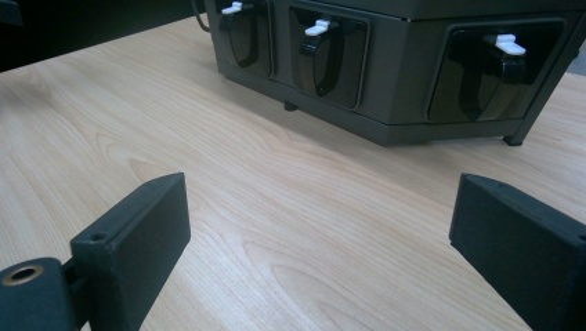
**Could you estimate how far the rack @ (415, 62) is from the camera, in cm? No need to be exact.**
~24 centimetres

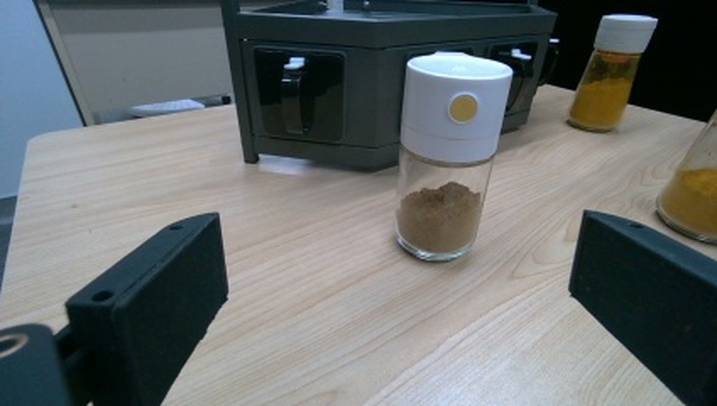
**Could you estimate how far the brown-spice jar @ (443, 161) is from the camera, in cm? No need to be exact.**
~23 centimetres

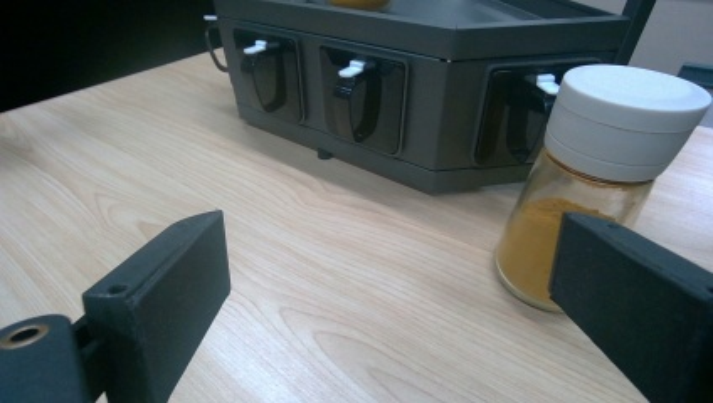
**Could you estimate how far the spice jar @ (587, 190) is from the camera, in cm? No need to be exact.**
~18 centimetres

